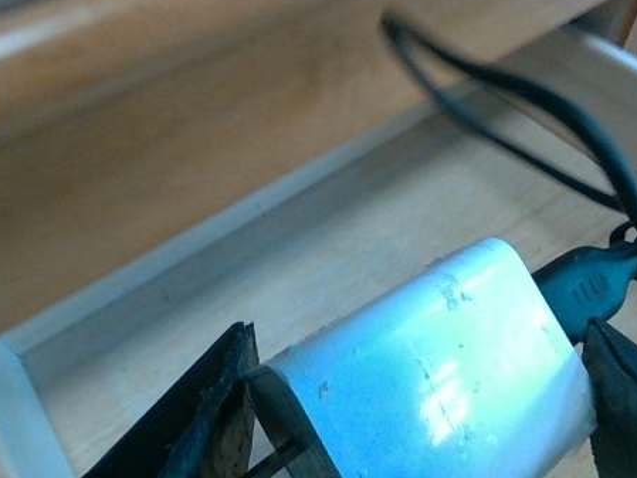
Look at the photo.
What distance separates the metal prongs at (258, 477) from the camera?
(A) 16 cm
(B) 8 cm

B

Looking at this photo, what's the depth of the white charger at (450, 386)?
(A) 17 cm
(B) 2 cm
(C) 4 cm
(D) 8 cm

D

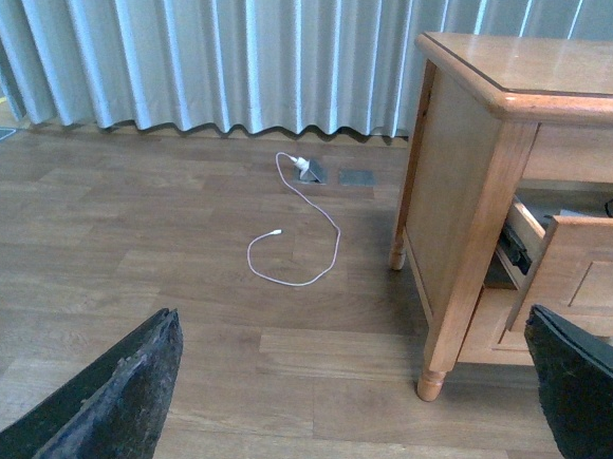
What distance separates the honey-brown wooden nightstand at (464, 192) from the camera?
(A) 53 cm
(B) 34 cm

A

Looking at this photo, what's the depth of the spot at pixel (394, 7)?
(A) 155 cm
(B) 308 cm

A

